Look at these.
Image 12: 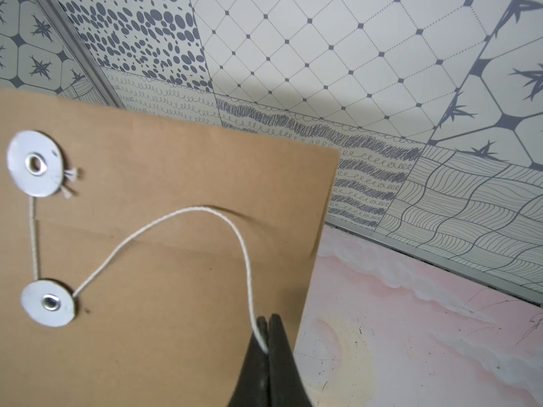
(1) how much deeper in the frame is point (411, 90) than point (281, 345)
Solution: By about 0.245 meters.
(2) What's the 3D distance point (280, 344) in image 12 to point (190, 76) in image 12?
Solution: ~0.531 meters
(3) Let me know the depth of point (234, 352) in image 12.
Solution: Maybe 0.113 meters.
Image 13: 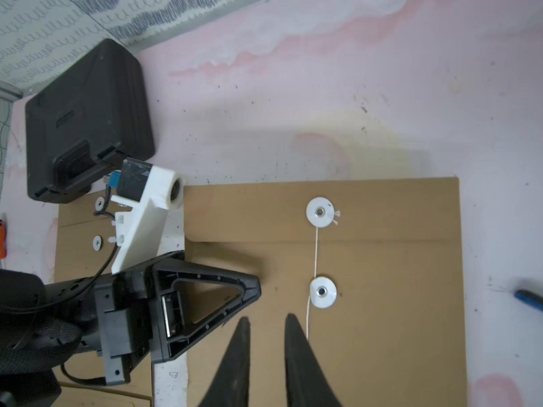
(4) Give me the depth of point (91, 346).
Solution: 0.169 meters from the camera.
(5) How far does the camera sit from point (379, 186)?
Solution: Roughly 0.194 meters.
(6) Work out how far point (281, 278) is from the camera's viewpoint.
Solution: It's roughly 0.205 meters from the lens.
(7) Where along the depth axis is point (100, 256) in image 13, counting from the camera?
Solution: It's 0.382 meters away.
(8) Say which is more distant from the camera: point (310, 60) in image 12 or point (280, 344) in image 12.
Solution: Point (310, 60) in image 12 is more distant.
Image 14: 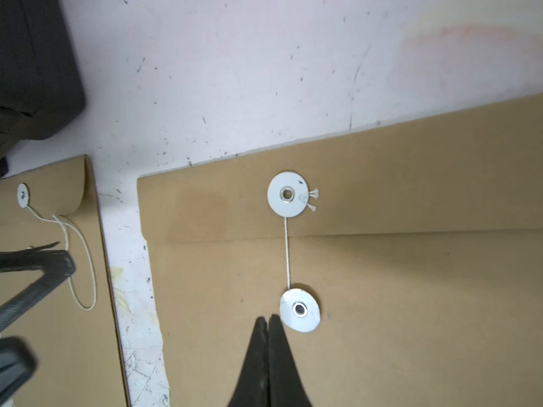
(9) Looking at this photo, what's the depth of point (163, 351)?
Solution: 0.184 meters, roughly.
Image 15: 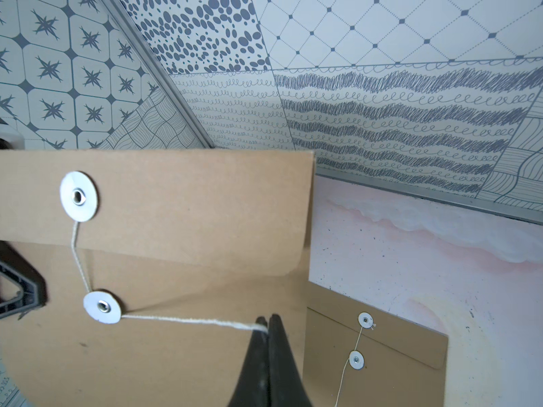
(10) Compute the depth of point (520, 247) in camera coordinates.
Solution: The depth is 0.410 meters.
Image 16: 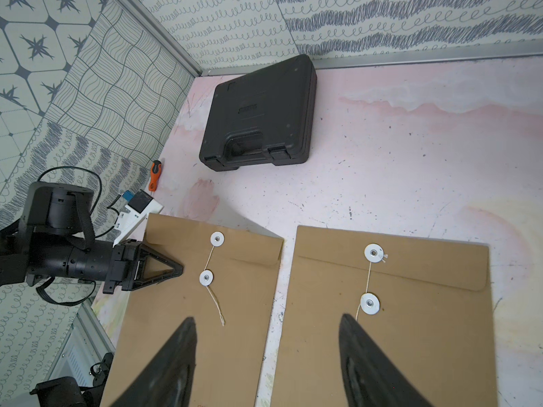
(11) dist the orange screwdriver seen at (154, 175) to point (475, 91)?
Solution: Somewhere around 0.689 meters.
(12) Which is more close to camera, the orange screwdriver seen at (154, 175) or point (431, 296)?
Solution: That would be point (431, 296).
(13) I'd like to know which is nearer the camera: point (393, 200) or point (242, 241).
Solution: Should be point (393, 200).
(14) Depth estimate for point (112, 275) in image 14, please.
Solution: About 0.202 meters.
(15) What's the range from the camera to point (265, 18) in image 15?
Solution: It's roughly 0.407 meters from the lens.
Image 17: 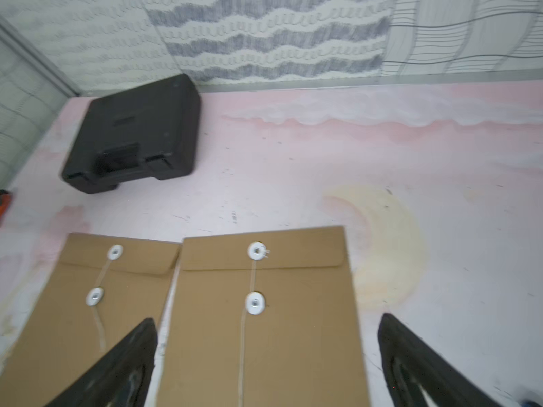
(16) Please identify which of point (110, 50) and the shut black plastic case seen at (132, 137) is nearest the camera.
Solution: The shut black plastic case seen at (132, 137), I think.
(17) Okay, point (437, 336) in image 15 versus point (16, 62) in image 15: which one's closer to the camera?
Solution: Going with point (437, 336) in image 15.
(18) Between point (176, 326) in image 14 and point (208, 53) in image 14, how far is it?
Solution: The distance is about 0.184 meters.
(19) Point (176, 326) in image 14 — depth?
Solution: Its depth is about 0.176 meters.
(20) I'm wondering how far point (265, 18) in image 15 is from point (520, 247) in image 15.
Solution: About 0.586 meters apart.
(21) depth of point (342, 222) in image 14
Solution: About 0.123 meters from the camera.
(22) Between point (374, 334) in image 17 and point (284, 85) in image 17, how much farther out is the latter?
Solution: Depth difference is 0.206 meters.
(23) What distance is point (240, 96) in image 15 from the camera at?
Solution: The depth is 0.595 meters.
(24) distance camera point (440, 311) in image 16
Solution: 0.273 meters or so.
